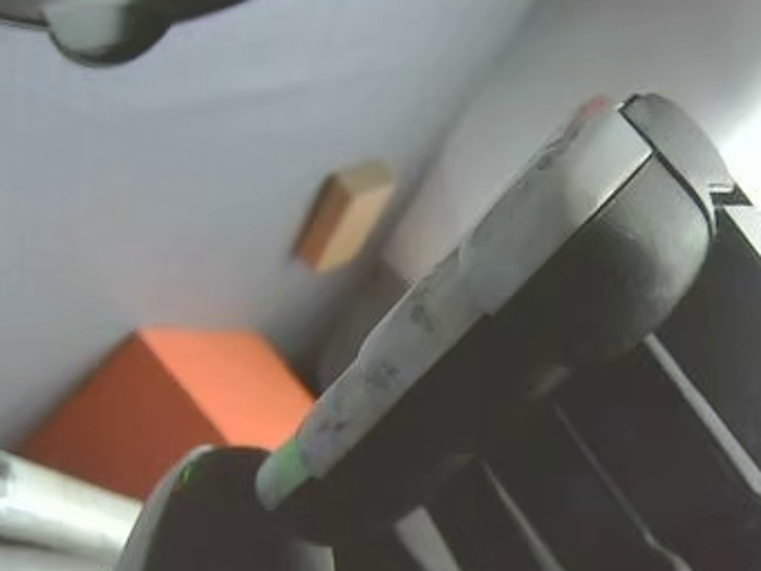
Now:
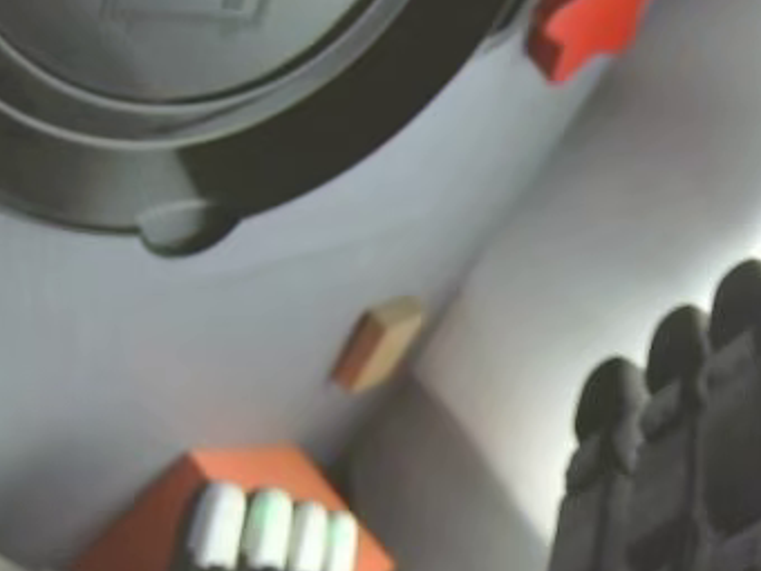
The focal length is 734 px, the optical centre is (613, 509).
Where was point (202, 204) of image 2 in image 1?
[122, 2]
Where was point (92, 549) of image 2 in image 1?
[36, 433]
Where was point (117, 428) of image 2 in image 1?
[52, 294]
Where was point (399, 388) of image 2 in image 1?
[369, 274]
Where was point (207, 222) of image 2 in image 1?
[130, 27]
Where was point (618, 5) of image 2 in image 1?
out of view
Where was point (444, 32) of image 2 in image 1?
out of view
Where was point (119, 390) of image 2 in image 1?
[50, 247]
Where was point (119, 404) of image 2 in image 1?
[52, 264]
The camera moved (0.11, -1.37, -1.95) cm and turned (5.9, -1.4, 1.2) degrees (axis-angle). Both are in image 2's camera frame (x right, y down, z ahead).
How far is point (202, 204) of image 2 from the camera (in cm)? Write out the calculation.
In image 1: (122, 2)
Lens distortion: too large to triangulate
Depth by eye ≈ 19.5 cm
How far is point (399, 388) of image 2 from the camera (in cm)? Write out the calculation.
In image 1: (369, 274)
Lens distortion: small
Without the rotation = (369, 274) rotated by (-5.9, 1.4, -1.2) degrees = (391, 361)
Disparity in y = 361 − 388 = -27 px
Pixels from centre = 361 − 509 = -148 px
Depth = (focal length × move down − pixels from centre × move ahead) ÷ disparity = (734 × (-1.37) − (-148) × (-1.95)) ÷ (-27) = (-1005.58 − 288.6) ÷ (-27) = -1294.18 ÷ (-27) = 47.9 cm
